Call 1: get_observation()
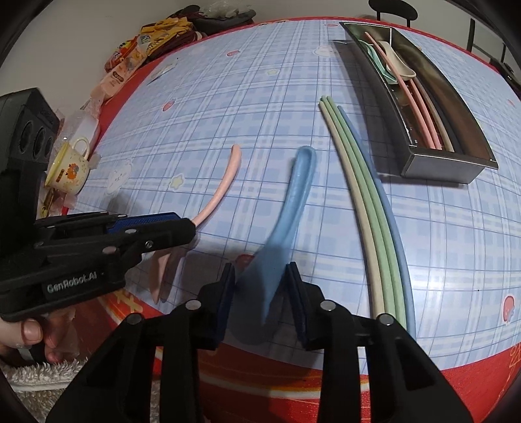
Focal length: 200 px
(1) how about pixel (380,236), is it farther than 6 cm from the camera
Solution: Yes.
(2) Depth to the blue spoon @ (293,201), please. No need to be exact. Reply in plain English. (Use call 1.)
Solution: Looks like 14 cm.
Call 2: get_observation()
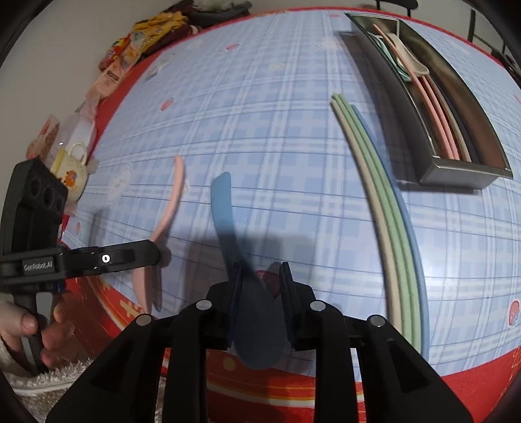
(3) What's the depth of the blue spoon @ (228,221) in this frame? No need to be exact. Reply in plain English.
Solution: The blue spoon @ (228,221) sits about 15 cm away.
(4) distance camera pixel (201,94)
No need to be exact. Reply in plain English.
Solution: Depth: 23 cm.
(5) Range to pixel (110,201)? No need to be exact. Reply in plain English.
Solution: I'd estimate 23 cm.
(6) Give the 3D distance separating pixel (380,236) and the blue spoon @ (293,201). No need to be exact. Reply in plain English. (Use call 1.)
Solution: Estimated: 7 cm.
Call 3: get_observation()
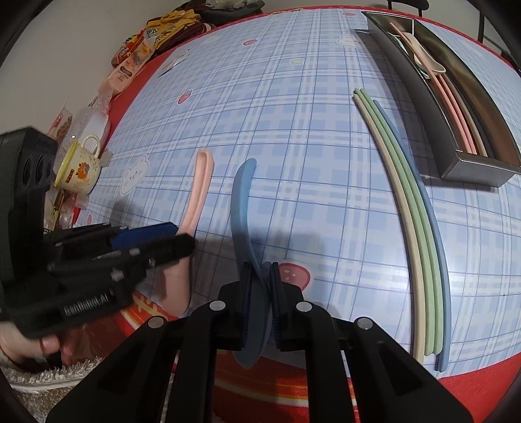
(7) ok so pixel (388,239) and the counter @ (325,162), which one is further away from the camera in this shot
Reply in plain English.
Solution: The counter @ (325,162) is deeper.
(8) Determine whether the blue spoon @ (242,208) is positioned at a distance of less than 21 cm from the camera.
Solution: Yes.
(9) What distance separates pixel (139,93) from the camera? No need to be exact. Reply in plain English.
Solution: Maybe 37 cm.
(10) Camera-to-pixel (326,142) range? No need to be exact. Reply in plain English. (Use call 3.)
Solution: Estimated at 15 cm.
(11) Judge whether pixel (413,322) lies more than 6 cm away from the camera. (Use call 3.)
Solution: Yes.
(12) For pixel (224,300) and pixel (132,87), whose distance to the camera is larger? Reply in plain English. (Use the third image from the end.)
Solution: Pixel (132,87).
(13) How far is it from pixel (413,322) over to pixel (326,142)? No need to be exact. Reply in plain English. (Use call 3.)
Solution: My estimate is 15 cm.
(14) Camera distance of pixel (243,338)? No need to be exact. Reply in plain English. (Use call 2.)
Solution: Depth: 12 cm.
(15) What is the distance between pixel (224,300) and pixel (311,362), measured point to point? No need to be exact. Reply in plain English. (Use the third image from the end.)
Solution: Approximately 8 cm.
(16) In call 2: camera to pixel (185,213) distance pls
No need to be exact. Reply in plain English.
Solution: About 17 cm.
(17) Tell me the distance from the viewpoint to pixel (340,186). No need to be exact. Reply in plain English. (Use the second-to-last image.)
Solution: The camera is 13 cm from pixel (340,186).
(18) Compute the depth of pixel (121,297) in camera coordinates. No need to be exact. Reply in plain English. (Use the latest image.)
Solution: 7 cm.
